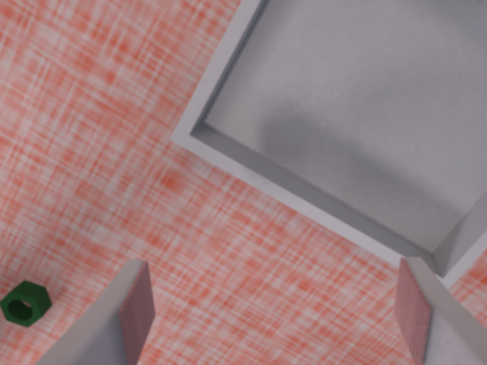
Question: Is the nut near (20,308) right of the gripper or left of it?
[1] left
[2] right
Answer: [1]

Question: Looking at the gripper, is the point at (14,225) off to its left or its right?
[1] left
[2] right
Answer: [1]

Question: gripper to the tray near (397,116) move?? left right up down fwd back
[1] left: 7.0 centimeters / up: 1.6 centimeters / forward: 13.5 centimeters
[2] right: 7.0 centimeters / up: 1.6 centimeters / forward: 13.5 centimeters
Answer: [2]

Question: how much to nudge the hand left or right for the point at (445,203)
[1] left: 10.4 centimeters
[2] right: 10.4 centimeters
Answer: [2]

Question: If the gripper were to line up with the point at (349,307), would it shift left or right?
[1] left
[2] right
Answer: [2]

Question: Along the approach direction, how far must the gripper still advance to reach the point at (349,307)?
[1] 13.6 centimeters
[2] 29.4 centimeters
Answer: [1]

